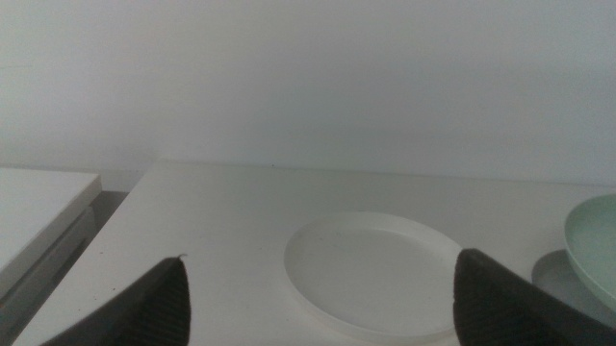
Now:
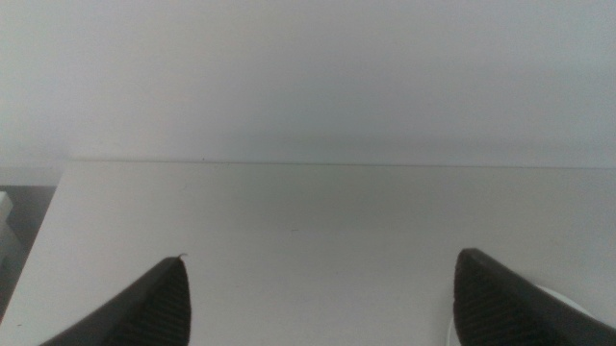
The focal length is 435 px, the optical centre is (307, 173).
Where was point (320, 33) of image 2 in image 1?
[381, 29]
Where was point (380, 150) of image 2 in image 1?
[439, 155]
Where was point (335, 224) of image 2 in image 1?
[399, 208]
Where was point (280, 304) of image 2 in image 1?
[349, 254]
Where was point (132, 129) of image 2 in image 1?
[212, 126]
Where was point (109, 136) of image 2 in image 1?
[191, 134]
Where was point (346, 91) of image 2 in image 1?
[405, 88]
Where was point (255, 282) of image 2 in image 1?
[322, 238]
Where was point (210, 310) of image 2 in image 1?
[278, 253]
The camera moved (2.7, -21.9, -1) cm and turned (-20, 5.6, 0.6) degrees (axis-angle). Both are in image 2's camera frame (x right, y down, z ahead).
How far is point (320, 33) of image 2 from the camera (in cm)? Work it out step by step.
Same point in image 1: (381, 29)
Lens distortion: small
Corrected for the turn = (381, 29) rotated by (20, -5.6, -0.6) degrees = (345, -168)
Shift in y = -168 - 33 = -201 px
Pixels from centre = -168 - 173 = -341 px
Depth = (focal length * move down - pixels from centre * move ahead) / shift = (435 * (-21.9) - (-341) * (-1)) / (-201) = (-9526.5 - 341) / (-201) = -9867.5 / (-201) = 49.1 cm
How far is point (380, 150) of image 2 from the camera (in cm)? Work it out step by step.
Same point in image 1: (439, 155)
Lens distortion: small
Corrected for the turn = (439, 155) rotated by (20, -5.6, -0.6) degrees = (401, -5)
Shift in y = -5 - 150 = -155 px
Pixels from centre = -5 - 173 = -178 px
Depth = (focal length * move down - pixels from centre * move ahead) / shift = (435 * (-21.9) - (-178) * (-1)) / (-155) = (-9526.5 - 178) / (-155) = -9704.5 / (-155) = 62.6 cm
